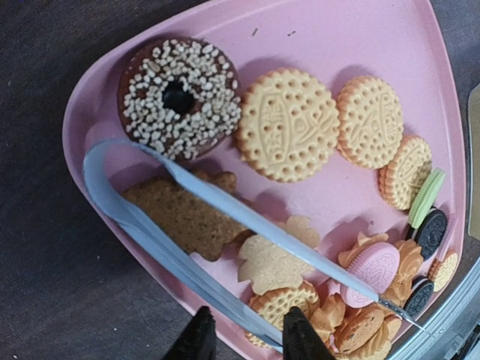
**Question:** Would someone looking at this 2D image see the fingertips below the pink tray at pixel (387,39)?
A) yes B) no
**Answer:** A

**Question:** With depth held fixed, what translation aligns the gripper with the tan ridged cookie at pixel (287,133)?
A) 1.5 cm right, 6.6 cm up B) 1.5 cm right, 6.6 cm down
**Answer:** A

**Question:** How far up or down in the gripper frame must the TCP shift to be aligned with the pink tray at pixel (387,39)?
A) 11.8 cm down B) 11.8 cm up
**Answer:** B

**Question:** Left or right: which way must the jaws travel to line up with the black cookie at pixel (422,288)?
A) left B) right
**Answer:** B

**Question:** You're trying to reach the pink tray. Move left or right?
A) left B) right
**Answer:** B

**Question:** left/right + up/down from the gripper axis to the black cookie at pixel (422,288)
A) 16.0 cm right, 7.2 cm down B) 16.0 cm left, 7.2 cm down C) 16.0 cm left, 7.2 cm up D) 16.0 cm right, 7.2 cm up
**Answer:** A

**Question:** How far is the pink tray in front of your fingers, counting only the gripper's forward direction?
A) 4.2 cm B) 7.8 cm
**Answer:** B

